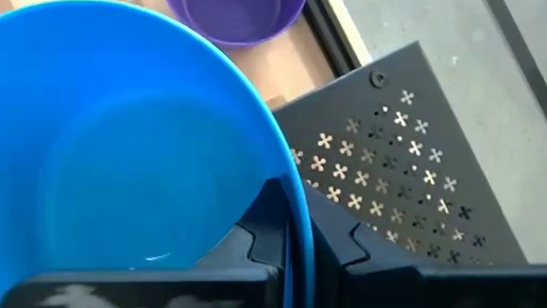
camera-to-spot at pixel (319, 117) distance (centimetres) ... 16
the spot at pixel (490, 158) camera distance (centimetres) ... 133
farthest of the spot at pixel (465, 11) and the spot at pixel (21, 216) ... spot at pixel (465, 11)
